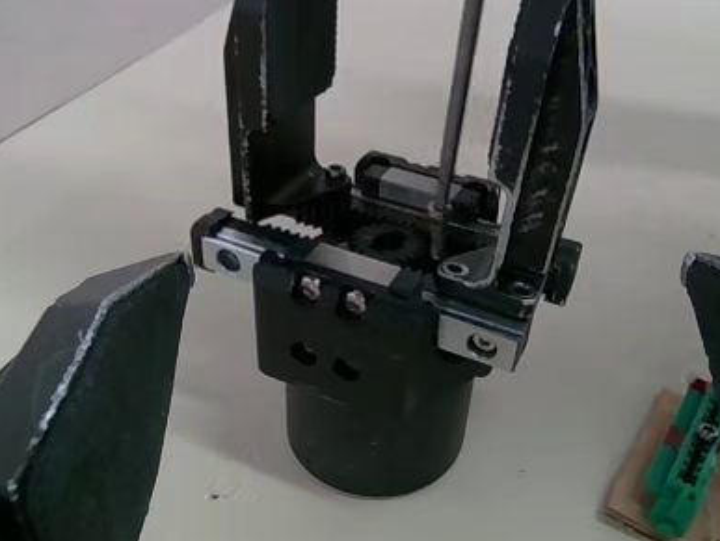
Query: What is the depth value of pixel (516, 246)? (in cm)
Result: Around 14.0 cm.
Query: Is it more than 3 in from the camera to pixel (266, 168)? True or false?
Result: true
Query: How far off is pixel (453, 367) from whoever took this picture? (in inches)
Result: The camera is 6.1 in from pixel (453, 367).
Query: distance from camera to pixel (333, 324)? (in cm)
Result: 14.6 cm.
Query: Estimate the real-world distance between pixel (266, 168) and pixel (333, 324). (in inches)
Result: About 1.5 in, straight-line.
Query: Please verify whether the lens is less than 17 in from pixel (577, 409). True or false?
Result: true
